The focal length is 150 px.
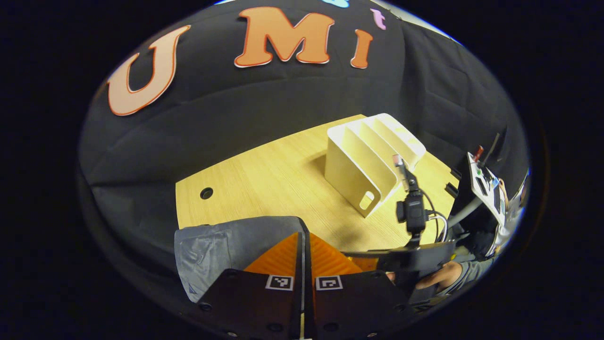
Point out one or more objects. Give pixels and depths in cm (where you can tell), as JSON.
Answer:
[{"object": "bag", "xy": [216, 248], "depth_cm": 29.7}, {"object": "white bookshelf", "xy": [373, 158], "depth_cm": 37.6}, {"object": "stand", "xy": [486, 184]}]

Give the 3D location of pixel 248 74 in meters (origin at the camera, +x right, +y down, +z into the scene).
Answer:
(-0.166, -0.357, 0.362)

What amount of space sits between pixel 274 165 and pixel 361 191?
0.34 metres

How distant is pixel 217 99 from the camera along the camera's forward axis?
0.38m

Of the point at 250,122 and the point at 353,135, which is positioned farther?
the point at 250,122

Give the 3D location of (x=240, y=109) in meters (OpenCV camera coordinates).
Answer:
(-0.210, -0.254, 0.457)

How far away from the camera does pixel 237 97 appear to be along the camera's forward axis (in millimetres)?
412

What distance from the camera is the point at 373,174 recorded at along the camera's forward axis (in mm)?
393

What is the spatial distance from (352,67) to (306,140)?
46.5cm

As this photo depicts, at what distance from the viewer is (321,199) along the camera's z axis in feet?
1.51

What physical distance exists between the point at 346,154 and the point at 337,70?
0.48 meters

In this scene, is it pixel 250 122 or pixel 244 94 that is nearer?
pixel 244 94

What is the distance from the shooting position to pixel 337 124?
79.2cm

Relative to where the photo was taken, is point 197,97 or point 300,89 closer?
point 197,97

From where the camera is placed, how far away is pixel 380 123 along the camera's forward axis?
45.1cm

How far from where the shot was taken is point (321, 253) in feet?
0.33

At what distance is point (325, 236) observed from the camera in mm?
370

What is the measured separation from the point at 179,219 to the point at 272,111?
0.58 meters
